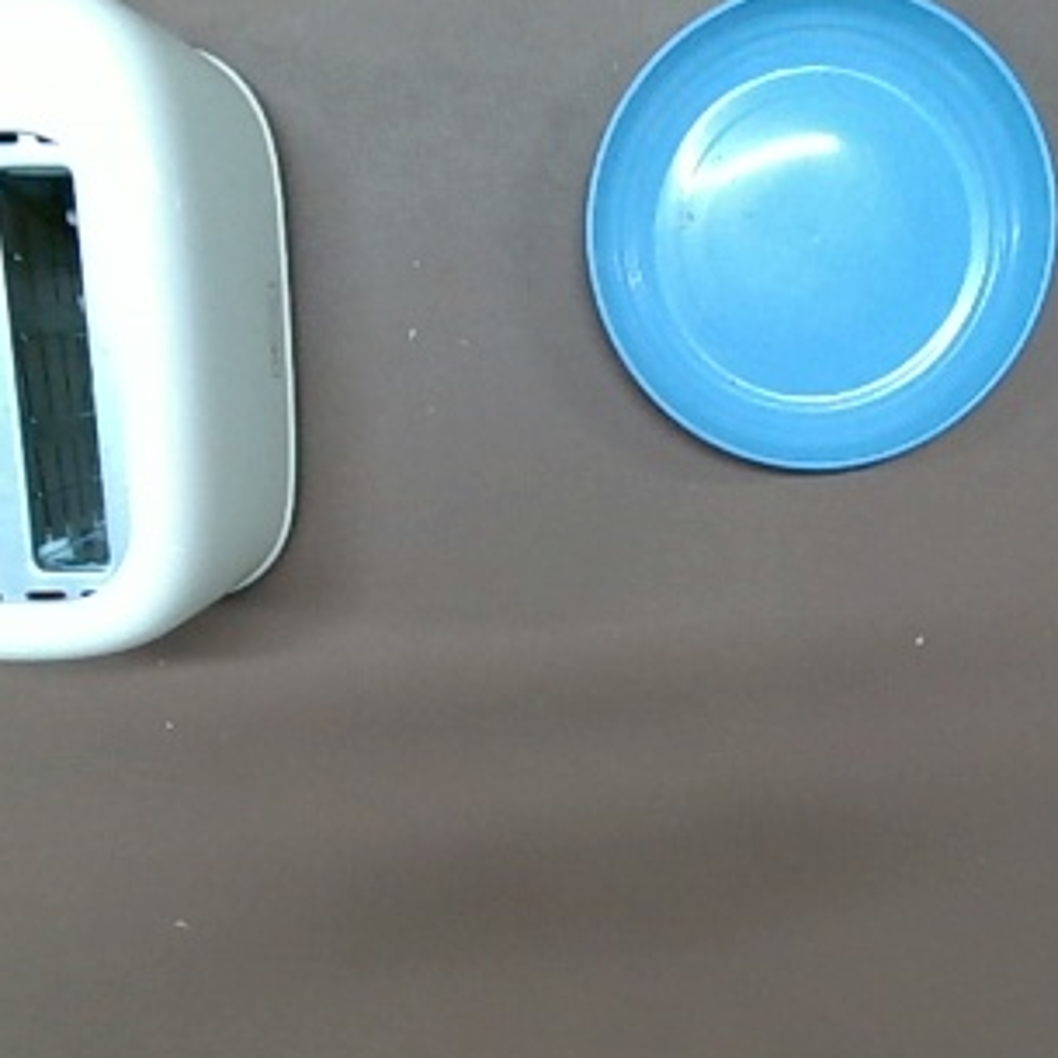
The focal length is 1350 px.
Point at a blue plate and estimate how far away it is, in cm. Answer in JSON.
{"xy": [823, 195], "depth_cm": 57.6}
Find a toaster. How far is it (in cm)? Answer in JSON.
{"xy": [36, 414], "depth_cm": 46.1}
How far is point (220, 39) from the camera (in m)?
0.564
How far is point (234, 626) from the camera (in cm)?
62.3
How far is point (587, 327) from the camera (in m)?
0.595
